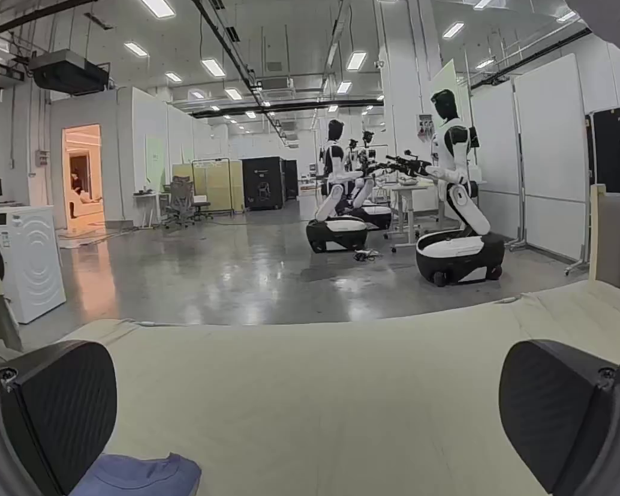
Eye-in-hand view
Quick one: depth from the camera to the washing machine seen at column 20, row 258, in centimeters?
191.4 cm
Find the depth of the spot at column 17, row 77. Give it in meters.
4.801 m
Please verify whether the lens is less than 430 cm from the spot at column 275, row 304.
yes
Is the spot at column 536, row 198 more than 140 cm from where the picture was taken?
yes
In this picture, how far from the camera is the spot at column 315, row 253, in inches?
162.2 in
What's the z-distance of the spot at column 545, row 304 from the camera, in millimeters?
1017 mm
